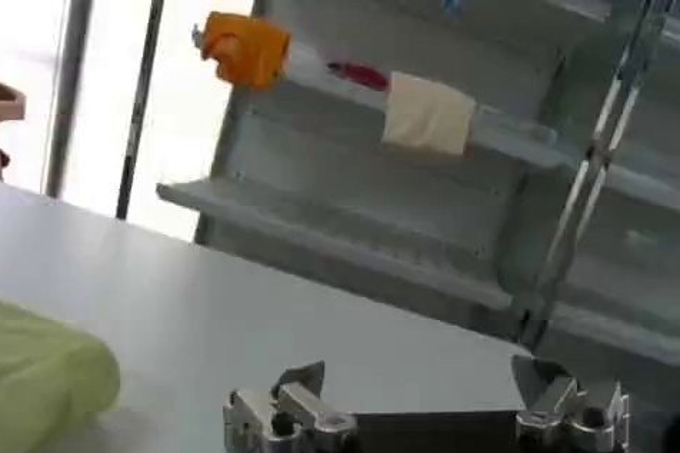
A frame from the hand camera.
**Question:** Judging by the image, how wide do you think the cloth at 429,109 is, in inches?
**Answer:** 7.5 in

**Question:** Quick one: depth of the cloth at 429,109, in inches?
**Answer:** 42.7 in

